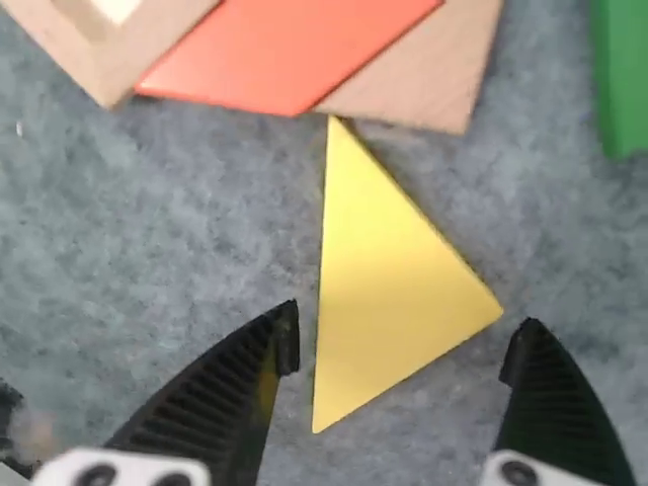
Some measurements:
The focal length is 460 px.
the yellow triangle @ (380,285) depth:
12 centimeters
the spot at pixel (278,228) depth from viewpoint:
12 centimeters
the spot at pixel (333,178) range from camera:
11 centimeters
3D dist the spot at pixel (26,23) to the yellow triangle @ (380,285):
10 centimeters
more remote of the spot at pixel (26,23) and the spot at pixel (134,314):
the spot at pixel (134,314)
